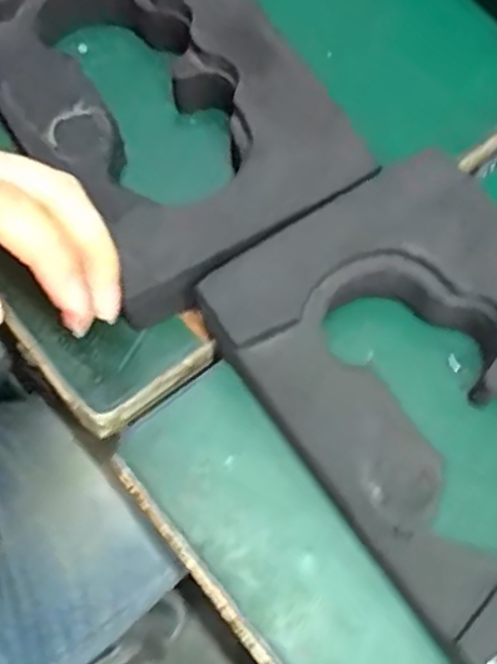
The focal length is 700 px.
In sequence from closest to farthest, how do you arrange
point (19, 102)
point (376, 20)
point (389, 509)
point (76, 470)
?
point (389, 509), point (19, 102), point (376, 20), point (76, 470)

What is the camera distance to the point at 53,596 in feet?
1.424

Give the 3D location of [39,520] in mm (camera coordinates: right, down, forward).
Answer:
(-131, 120, 441)

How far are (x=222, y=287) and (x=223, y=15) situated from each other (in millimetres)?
138

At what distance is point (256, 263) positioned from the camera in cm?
28.7

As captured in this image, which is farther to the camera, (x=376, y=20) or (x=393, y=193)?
(x=376, y=20)

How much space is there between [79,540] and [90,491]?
3.2 centimetres

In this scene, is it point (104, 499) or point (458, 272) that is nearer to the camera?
point (458, 272)

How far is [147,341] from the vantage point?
308 mm

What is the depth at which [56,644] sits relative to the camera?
445 millimetres

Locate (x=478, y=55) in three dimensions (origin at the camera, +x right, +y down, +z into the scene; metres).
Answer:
(0.129, -0.152, 0.394)

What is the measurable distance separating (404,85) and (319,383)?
229 mm

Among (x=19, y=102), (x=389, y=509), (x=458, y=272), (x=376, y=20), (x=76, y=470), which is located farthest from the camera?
(x=76, y=470)

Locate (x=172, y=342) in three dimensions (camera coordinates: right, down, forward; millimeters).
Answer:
(-33, 5, 307)

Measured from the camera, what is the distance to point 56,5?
1.251 feet

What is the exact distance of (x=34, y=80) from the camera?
0.339m

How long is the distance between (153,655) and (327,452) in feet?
2.372

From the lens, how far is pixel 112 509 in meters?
0.451

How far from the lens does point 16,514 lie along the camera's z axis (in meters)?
0.443

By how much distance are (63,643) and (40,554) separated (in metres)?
0.066

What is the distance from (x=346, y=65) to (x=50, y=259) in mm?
264

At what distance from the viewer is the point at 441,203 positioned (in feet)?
0.979

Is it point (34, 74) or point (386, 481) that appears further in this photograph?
point (34, 74)
